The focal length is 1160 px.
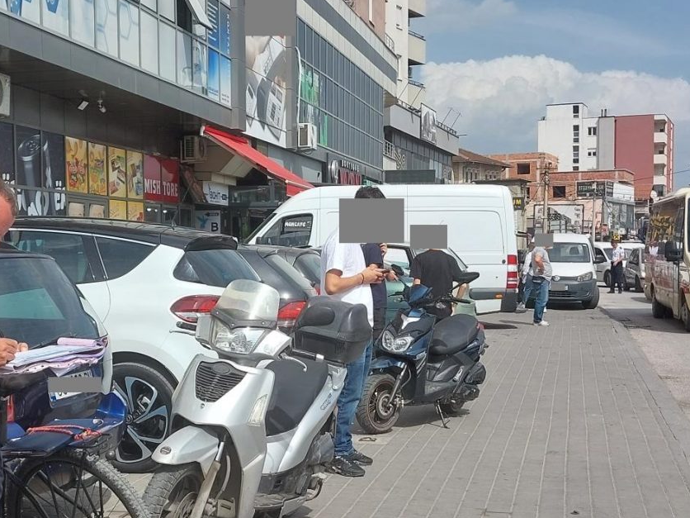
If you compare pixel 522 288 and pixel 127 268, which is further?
pixel 522 288

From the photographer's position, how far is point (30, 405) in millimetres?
5085

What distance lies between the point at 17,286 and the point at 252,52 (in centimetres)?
2440

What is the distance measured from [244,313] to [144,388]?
7.64 ft

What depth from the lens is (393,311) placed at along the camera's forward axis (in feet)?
39.8

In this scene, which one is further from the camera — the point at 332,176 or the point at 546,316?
the point at 332,176

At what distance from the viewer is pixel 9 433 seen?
4.80m

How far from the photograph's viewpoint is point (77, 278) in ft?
26.2

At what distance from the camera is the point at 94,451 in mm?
4563

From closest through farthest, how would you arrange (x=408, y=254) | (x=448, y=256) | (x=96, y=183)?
(x=448, y=256)
(x=408, y=254)
(x=96, y=183)

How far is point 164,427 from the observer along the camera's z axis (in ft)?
25.3

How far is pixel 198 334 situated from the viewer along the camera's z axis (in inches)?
222

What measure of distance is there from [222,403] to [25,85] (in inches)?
605

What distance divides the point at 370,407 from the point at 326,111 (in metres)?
31.2

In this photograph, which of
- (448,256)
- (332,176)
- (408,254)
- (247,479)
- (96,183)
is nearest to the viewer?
(247,479)

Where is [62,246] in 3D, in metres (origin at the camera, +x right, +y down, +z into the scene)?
(-2.03, -0.09, 8.19)

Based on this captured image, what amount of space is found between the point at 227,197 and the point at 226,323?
26165 mm

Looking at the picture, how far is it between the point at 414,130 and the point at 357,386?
5549cm

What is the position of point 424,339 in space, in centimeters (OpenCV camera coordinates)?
(67, 69, 998)

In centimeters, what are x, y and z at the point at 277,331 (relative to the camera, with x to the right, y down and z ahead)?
(-35, 37, 589)

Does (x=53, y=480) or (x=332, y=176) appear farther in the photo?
(x=332, y=176)

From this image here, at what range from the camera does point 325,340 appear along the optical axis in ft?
20.5

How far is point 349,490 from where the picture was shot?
741 cm
